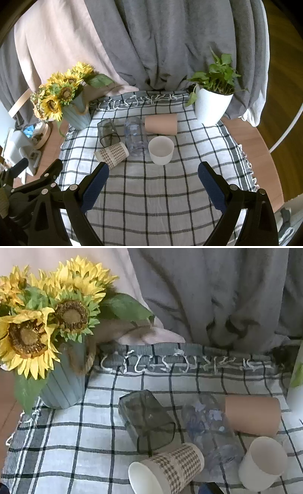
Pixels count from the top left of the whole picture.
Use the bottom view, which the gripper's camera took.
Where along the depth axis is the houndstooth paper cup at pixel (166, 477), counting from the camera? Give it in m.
0.244 metres.
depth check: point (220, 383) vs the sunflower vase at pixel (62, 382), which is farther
Point (220, 383).
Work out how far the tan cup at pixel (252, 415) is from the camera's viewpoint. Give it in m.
0.363 metres.
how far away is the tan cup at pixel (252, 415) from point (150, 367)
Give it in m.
0.249 metres.
